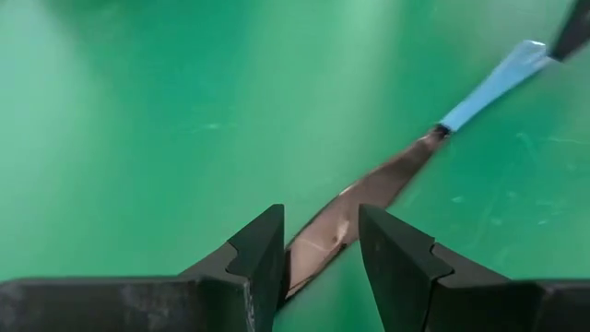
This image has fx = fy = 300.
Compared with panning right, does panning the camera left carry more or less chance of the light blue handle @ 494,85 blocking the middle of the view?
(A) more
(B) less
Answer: (B) less
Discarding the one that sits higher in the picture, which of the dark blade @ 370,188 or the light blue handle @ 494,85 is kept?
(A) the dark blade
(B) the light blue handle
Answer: (A) the dark blade
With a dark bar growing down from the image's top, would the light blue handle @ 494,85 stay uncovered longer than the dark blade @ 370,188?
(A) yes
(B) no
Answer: (B) no
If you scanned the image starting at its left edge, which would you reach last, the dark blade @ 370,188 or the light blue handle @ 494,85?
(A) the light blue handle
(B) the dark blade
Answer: (A) the light blue handle
